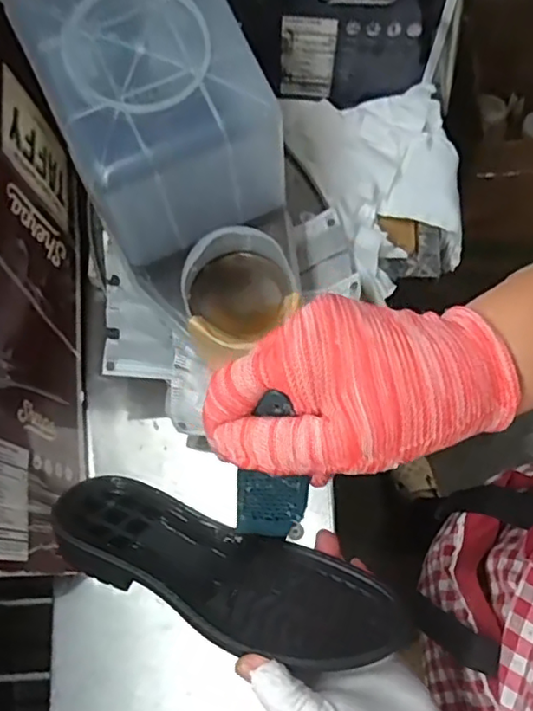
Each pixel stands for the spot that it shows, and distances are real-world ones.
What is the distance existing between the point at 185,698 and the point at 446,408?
1.202ft

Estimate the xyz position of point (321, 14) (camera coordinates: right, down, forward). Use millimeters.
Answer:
(48, -259, 550)

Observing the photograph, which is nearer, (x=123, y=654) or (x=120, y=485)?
(x=120, y=485)

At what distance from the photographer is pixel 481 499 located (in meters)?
0.395

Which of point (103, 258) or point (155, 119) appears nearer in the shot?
point (155, 119)

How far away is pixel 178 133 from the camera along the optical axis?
0.423m

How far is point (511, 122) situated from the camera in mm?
1195

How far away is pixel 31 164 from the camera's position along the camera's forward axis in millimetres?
540

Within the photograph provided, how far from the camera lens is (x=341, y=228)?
1.846 feet

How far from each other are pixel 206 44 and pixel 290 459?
0.304 metres

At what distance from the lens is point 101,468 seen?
564mm

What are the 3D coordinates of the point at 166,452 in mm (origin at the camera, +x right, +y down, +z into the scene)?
(-88, 91, 547)

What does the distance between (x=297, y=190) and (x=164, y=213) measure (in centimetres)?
17.7

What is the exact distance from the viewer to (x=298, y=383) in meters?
0.233

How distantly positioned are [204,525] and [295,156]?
380 millimetres

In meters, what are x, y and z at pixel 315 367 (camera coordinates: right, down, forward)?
(0.018, 0.006, 0.229)

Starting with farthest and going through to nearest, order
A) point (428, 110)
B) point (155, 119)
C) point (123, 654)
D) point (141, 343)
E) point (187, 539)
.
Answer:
point (428, 110) → point (141, 343) → point (123, 654) → point (155, 119) → point (187, 539)

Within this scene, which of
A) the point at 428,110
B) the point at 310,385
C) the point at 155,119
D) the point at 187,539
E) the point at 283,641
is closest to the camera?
the point at 310,385

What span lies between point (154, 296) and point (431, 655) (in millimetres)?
375

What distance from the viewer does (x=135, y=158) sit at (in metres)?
0.421

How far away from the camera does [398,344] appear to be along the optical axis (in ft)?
0.775

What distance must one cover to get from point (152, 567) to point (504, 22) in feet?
3.901

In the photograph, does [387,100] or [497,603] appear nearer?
[497,603]
